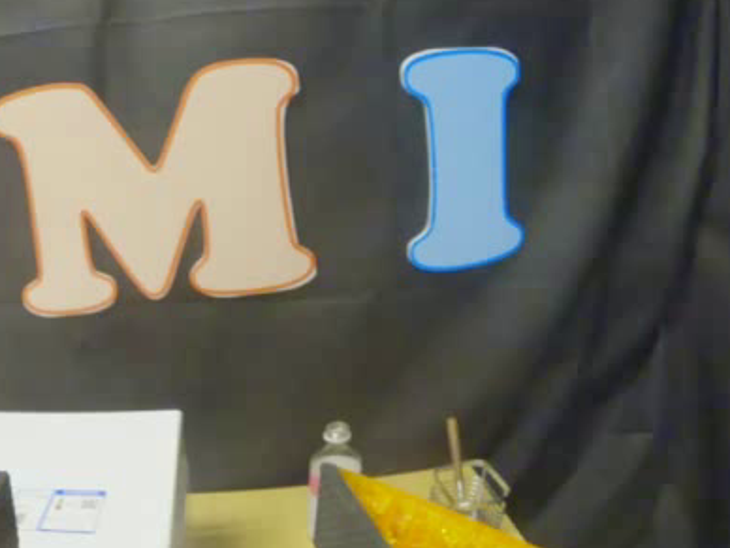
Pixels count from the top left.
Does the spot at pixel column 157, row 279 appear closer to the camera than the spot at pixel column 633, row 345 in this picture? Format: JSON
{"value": true}
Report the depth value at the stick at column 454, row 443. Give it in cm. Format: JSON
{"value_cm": 75.9}
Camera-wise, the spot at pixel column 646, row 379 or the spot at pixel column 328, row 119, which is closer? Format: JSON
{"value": "spot at pixel column 328, row 119"}
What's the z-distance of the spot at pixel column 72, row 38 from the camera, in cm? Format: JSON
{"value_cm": 58.9}
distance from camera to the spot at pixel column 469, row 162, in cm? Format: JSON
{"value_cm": 73.5}
